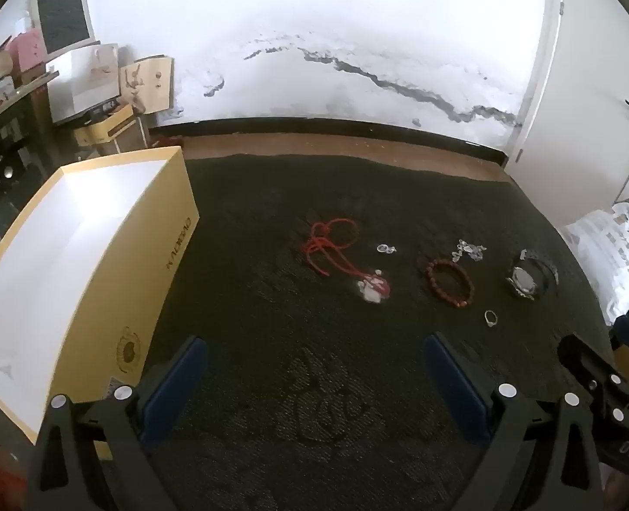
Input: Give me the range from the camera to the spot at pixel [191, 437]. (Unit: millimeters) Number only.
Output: 165
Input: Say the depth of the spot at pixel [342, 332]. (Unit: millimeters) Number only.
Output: 241
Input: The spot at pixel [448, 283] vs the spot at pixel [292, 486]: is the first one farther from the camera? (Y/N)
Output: Y
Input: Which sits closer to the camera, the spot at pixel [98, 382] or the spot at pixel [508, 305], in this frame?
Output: spot at pixel [98, 382]
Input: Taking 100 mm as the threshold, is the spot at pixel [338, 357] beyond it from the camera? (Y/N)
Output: Y
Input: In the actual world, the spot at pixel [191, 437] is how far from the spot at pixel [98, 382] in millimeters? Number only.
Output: 88
